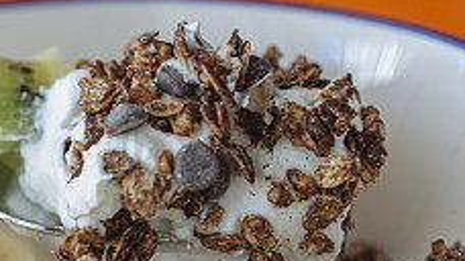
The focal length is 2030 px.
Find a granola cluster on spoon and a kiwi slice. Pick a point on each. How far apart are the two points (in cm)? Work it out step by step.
Granola cluster on spoon: at (204, 153), depth ≈ 29.8 cm
Kiwi slice: at (1, 100), depth ≈ 31.8 cm
Offset in the image plane ≈ 3.4 cm
Depth offset = 31.8 − 29.8 = 2.0 cm
Straight-line distance = √(offset in the image plane² + depth offset²) = √(3.4² + 2.0²) = 3.9 cm
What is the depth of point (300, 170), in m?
0.302
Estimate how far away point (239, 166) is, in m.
0.302
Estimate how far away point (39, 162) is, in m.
0.313
